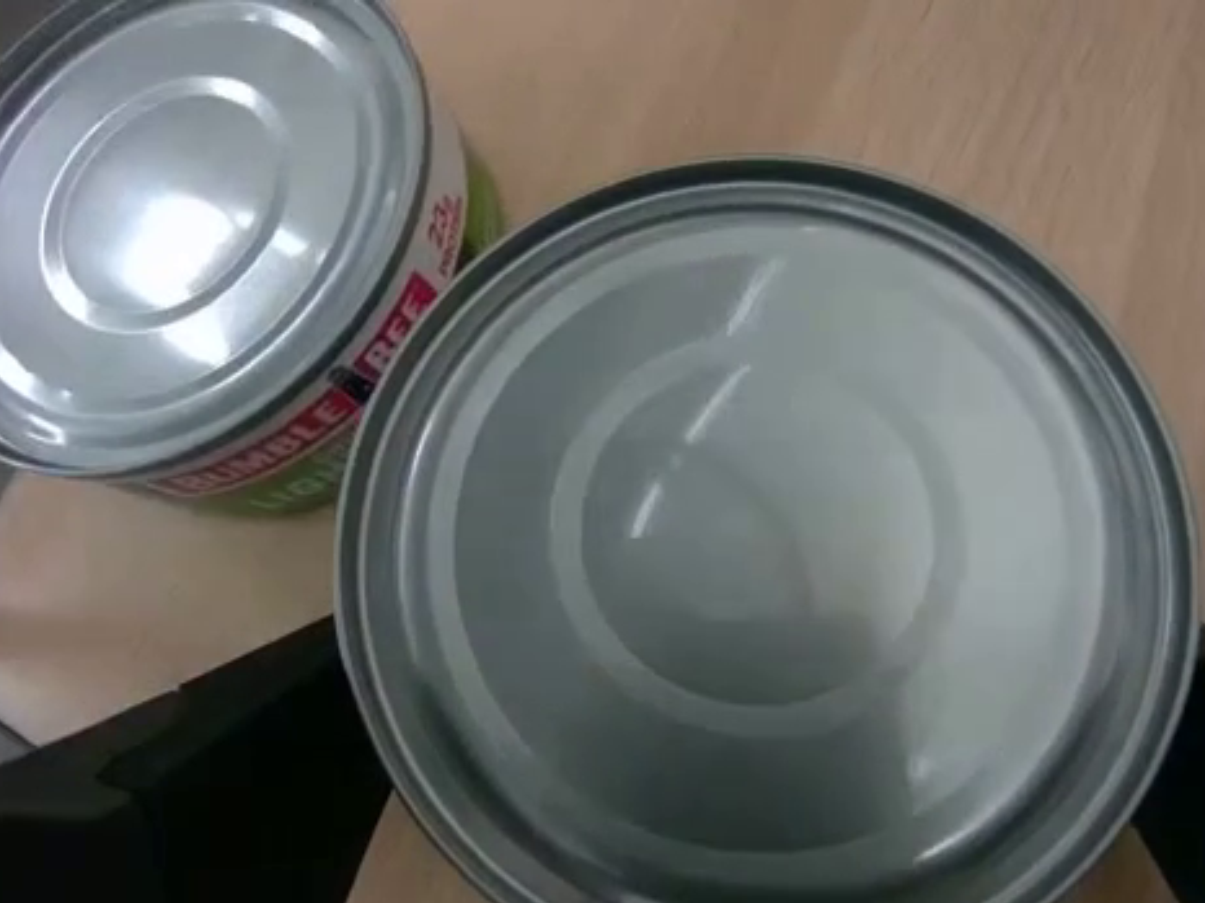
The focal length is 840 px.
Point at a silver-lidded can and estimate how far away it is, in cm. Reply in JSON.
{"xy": [771, 630], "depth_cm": 7.2}
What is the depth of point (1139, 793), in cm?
6.8
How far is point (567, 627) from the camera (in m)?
0.073
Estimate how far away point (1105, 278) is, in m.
0.113
